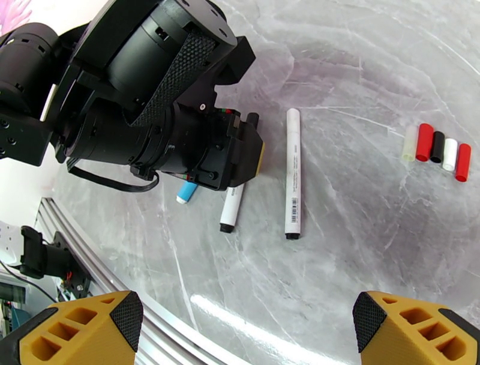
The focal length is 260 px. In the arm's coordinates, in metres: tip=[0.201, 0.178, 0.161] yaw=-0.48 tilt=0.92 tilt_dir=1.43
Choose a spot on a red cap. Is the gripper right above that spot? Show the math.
Red cap: at (425, 133)
Spot straight below the gripper: (314, 287)
Error right in the image ≈ 0.138 m
Error up in the image ≈ 0.135 m
Image right, in the arm's axes = (cos(yaw), sin(yaw)) = (cos(-0.48), sin(-0.48)) = (0.887, -0.462)
Image up, in the arm's axes = (-sin(yaw), cos(yaw)) = (0.462, 0.887)
Move = error right × image right + error up × image up = 0.138 × (0.887, -0.462) + 0.135 × (0.462, 0.887) = (0.185, 0.056) m
New position = tip + move = (0.201, 0.178) + (0.185, 0.056) = (0.386, 0.234) m
Distance to move = √(0.185² + 0.056²) = 0.193 m
Lined up (within 0.02 m)? 0.193 ≥ 0.02, so no
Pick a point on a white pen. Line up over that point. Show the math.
White pen: at (294, 146)
Spot straight below the gripper: (314, 287)
Error right in the image ≈ -0.009 m
Error up in the image ≈ 0.147 m
Image right, in the arm's axes = (cos(yaw), sin(yaw)) = (cos(-0.48), sin(-0.48)) = (0.887, -0.462)
Image up, in the arm's axes = (-sin(yaw), cos(yaw)) = (0.462, 0.887)
Move = error right × image right + error up × image up = -0.009 × (0.887, -0.462) + 0.147 × (0.462, 0.887) = (0.060, 0.135) m
New position = tip + move = (0.201, 0.178) + (0.060, 0.135) = (0.261, 0.313) m
Distance to move = √(0.060² + 0.135²) = 0.148 m
Already lined up (within 0.02 m)? 0.148 ≥ 0.02, so no
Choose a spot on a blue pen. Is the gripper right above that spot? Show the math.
Blue pen: at (183, 196)
Spot straight below the gripper: (314, 287)
Error right in the image ≈ -0.150 m
Error up in the image ≈ 0.110 m
Image right, in the arm's axes = (cos(yaw), sin(yaw)) = (cos(-0.48), sin(-0.48)) = (0.887, -0.462)
Image up, in the arm's axes = (-sin(yaw), cos(yaw)) = (0.462, 0.887)
Move = error right × image right + error up × image up = -0.150 × (0.887, -0.462) + 0.110 × (0.462, 0.887) = (-0.082, 0.167) m
New position = tip + move = (0.201, 0.178) + (-0.082, 0.167) = (0.119, 0.345) m
Distance to move = √((-0.082)² + 0.167²) = 0.186 m
Lined up (within 0.02 m)? 0.186 ≥ 0.02, so no
